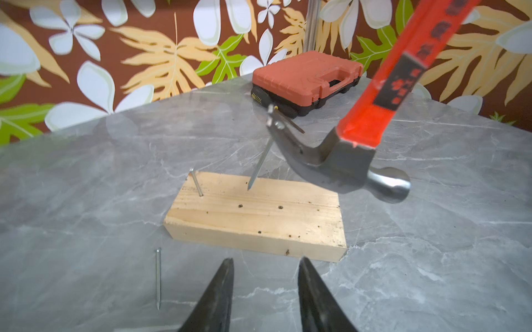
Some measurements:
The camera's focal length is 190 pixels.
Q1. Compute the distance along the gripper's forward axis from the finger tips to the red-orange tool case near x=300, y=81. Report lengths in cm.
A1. 41.5 cm

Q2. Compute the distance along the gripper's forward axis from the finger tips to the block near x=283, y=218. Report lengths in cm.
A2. 10.2 cm

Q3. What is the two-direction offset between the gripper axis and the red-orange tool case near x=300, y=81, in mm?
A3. right by 84 mm and up by 52 mm

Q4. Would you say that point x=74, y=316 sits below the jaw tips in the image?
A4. yes

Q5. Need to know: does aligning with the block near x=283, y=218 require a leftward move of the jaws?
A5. no

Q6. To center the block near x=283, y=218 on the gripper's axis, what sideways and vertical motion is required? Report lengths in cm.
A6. right by 2.1 cm and down by 6.1 cm

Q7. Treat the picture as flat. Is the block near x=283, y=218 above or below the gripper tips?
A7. above

